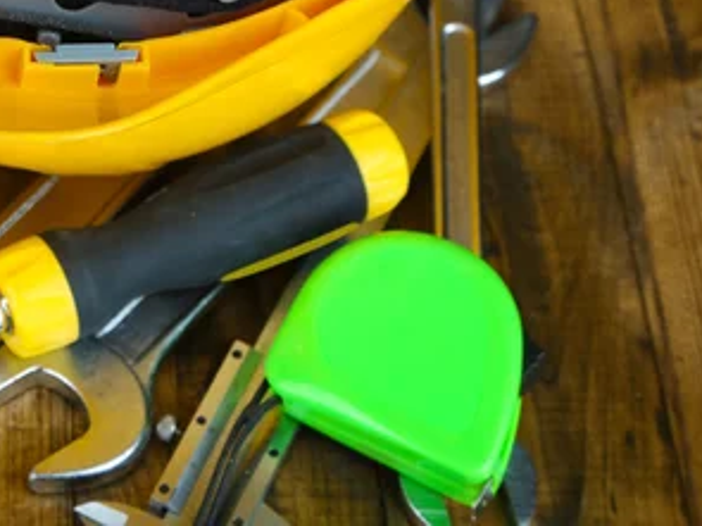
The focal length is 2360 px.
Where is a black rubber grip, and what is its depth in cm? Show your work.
Position in the image: (215, 222)
Endpoints: (70, 284), (355, 160)
Apparent size = √((355 - 70)² + (284 - 160)²) = 311 px
Physical size ≈ 9.5 cm
Depth = focal length × physical size / apparent size = 2360 × 9.5 / 311 = 72.1 cm
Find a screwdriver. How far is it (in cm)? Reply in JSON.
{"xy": [139, 255], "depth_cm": 71.5}
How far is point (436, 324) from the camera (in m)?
0.71
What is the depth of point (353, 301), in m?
0.71
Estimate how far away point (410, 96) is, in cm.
78.3
